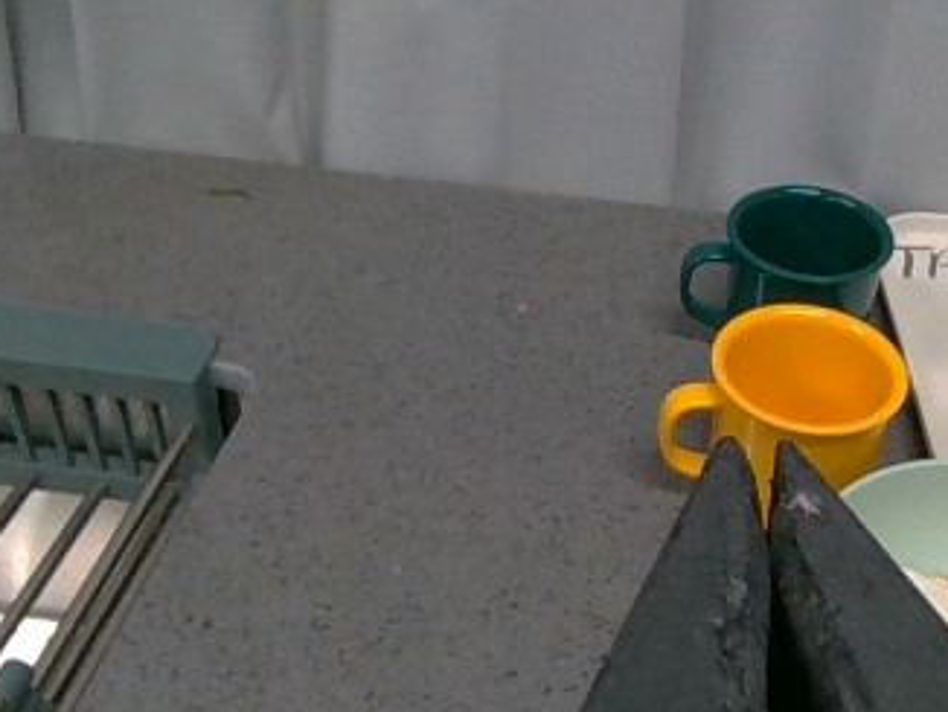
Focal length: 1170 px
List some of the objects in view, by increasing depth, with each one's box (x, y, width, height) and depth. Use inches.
yellow mug: [657, 302, 253, 204]; 18.9 in
dark green mug: [680, 186, 213, 139]; 21.9 in

